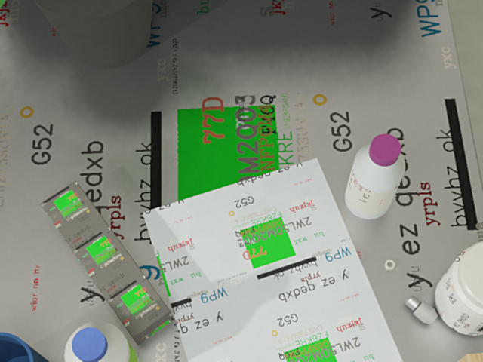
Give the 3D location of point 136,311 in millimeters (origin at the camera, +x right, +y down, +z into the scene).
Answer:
(-107, 133, 770)

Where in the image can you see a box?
(107, 262)

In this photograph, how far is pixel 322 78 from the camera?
92.4 cm

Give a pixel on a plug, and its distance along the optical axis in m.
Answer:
(422,309), 0.786 m

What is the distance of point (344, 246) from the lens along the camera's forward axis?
0.834 meters

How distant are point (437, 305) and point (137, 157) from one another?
14.69 inches

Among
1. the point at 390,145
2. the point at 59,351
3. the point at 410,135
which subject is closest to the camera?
the point at 390,145

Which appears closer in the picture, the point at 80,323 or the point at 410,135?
the point at 80,323

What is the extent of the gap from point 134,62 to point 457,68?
0.397 m

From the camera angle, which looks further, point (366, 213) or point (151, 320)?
point (366, 213)

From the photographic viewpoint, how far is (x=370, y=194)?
78.6cm

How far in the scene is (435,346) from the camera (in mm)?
788

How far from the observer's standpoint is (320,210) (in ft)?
2.796

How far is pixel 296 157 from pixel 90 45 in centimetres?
27.0

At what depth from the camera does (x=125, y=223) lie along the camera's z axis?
0.849 m

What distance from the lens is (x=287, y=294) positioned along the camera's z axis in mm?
813

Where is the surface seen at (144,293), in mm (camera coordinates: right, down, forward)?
(-100, 116, 777)

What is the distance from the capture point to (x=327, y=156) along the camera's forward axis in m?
0.880

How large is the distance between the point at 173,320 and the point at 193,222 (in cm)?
11.3
